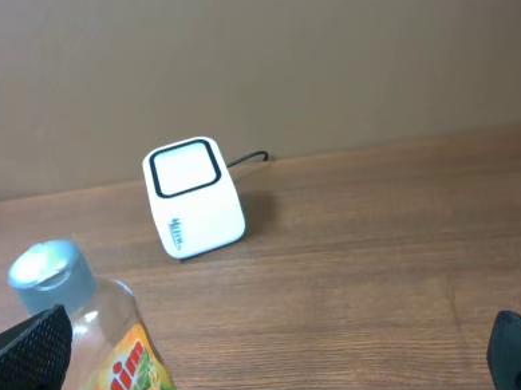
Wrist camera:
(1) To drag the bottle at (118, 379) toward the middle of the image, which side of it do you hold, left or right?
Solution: right
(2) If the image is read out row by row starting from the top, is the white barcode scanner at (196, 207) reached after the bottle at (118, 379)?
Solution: no
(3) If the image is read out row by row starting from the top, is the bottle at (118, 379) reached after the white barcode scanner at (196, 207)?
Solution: yes
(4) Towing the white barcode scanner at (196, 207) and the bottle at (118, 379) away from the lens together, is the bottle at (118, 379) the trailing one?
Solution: yes
